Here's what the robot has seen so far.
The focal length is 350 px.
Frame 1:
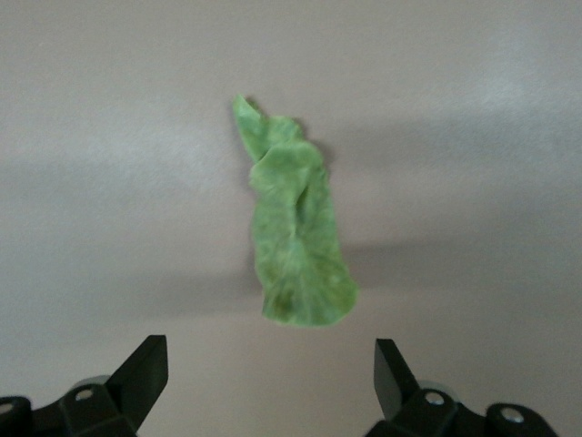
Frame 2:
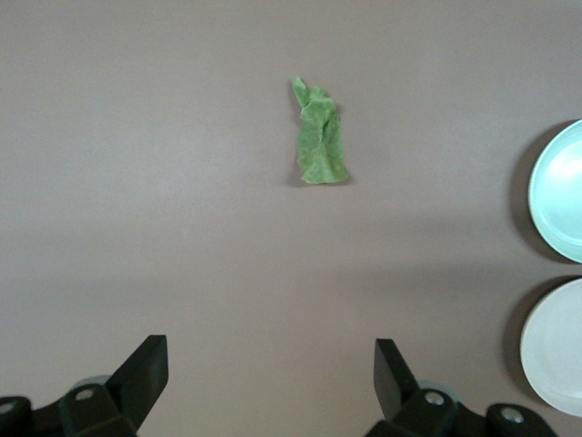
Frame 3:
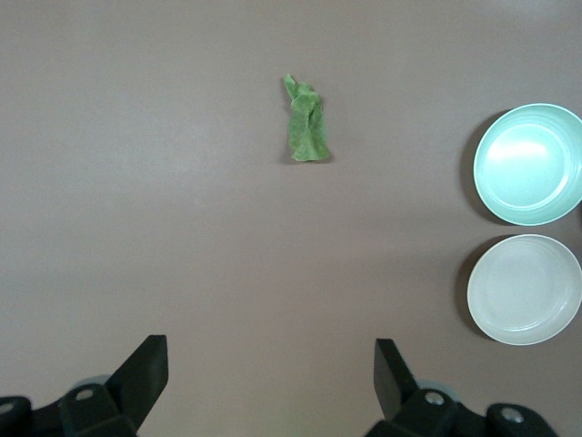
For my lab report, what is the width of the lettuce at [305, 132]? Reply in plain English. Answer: That'd be about 56 mm.
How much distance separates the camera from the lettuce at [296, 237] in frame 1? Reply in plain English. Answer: Around 230 mm.
